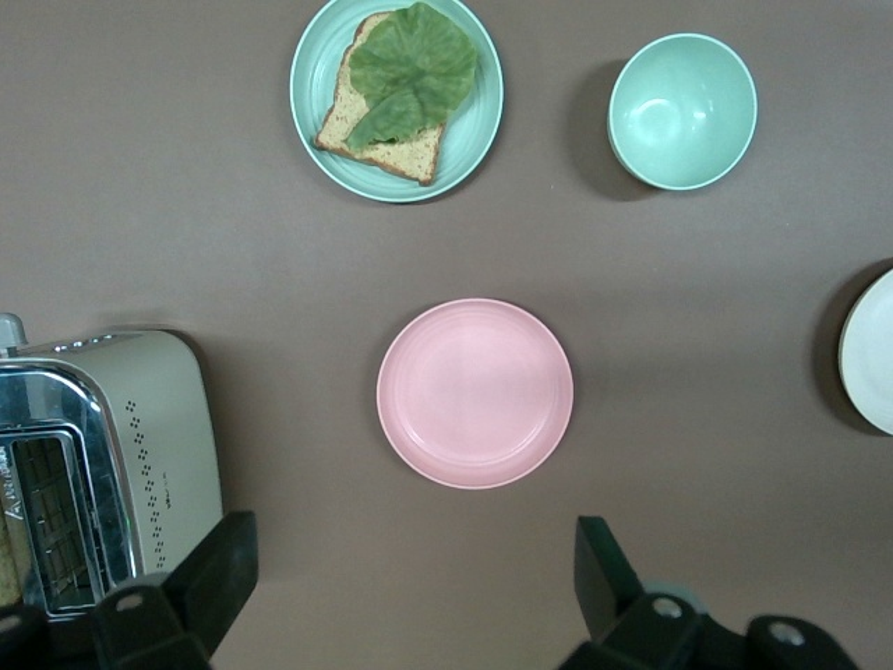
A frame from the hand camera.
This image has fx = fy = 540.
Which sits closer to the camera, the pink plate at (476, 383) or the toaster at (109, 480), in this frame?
the toaster
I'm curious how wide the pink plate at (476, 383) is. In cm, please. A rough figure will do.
roughly 20 centimeters
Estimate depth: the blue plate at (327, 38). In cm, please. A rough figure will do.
Its depth is about 50 centimeters.
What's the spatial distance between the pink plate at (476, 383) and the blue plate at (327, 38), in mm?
roughly 363 millimeters
